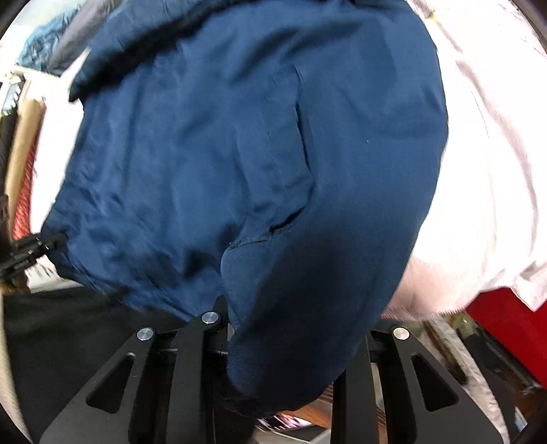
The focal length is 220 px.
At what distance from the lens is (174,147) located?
0.620 feet

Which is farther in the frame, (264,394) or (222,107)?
(222,107)

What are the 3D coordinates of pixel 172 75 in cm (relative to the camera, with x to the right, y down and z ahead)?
(-12.0, -17.3, 19.3)

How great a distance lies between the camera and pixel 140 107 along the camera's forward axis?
8.34 inches

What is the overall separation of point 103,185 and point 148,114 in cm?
10.6

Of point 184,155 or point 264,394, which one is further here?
point 184,155

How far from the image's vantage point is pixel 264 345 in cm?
7.2

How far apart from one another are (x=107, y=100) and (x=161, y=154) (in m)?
0.191

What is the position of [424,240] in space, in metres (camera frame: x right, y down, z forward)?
(0.117, 0.014, 0.138)

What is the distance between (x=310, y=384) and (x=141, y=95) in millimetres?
330

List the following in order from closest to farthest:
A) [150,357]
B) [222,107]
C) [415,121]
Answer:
[150,357] < [415,121] < [222,107]

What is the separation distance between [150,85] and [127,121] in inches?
2.22

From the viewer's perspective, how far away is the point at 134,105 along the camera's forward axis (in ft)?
0.704

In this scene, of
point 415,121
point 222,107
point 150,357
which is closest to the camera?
point 150,357

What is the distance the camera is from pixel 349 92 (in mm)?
121

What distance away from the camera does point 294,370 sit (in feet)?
0.218

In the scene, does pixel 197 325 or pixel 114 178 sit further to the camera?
pixel 114 178

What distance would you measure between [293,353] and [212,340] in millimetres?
33

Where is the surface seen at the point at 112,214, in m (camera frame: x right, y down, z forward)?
(-0.193, -0.009, 0.209)

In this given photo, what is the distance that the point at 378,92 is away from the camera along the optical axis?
0.371ft

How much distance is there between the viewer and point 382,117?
112 mm

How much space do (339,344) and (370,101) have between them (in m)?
0.138

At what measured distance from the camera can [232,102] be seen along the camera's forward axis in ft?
0.551
